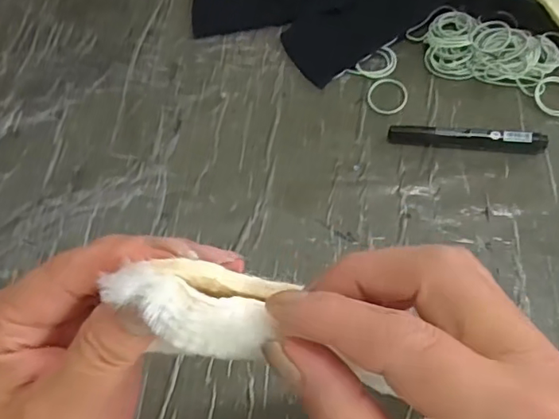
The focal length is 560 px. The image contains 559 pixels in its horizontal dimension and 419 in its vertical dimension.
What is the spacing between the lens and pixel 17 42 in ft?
2.143

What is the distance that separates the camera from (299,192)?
1.693 feet

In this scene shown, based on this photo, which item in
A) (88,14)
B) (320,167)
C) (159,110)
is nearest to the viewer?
(320,167)

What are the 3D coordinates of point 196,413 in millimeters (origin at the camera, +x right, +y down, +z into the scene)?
(-62, 155, 434)

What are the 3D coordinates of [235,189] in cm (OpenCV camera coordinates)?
(-4.0, -1.9, 52.8)

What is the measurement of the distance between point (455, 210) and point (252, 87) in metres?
0.244

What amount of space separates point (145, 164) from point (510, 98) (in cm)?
35.9

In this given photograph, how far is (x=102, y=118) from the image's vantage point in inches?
23.18

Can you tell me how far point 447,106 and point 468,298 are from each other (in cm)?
41.4

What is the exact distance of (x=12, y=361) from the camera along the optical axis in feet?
0.651

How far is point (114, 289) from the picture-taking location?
6.80 inches

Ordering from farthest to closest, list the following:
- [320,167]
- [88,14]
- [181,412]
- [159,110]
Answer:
1. [88,14]
2. [159,110]
3. [320,167]
4. [181,412]

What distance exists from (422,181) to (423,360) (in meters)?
0.371

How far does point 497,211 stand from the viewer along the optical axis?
476mm

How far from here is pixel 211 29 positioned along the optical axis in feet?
2.056

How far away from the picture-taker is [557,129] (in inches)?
19.70

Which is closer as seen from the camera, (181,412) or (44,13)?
(181,412)

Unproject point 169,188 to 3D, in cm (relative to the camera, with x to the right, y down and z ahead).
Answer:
(-10.2, -2.0, 53.9)

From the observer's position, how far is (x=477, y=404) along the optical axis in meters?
0.142

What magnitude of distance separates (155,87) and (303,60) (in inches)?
6.19

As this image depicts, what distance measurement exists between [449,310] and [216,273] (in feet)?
0.240

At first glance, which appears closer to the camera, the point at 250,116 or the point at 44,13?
the point at 250,116
